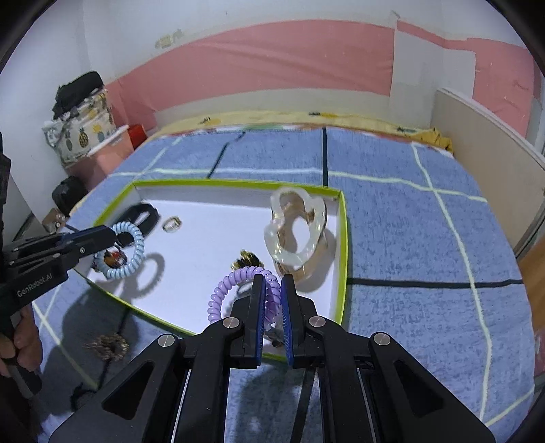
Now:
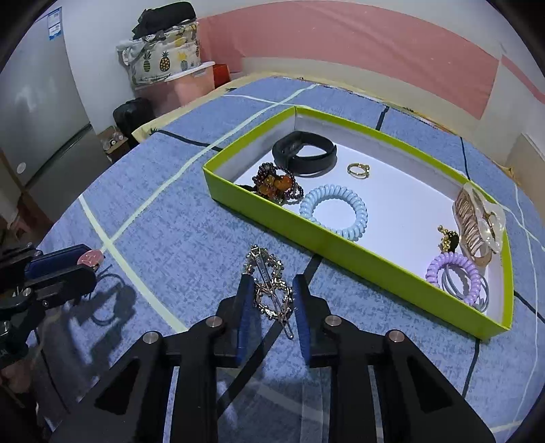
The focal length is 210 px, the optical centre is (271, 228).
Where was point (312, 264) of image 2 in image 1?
[125, 315]
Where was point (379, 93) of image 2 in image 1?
[282, 108]
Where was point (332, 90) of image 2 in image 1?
[194, 137]
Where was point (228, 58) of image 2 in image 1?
[142, 115]
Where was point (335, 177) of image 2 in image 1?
[153, 237]
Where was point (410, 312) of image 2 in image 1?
hidden
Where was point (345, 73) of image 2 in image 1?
[247, 100]
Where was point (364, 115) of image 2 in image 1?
[207, 156]
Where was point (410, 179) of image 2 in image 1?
[227, 209]
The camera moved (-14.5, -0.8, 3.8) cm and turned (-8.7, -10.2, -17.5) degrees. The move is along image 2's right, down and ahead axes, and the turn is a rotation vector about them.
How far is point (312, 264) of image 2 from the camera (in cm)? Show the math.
Same point in image 1: (125, 315)
Lens distortion: too large to triangulate
Depth by eye ≈ 13.6 cm
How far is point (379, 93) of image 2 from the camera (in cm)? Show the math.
Same point in image 1: (282, 108)
Lens distortion: too large to triangulate
Depth by eye ≈ 96.7 cm
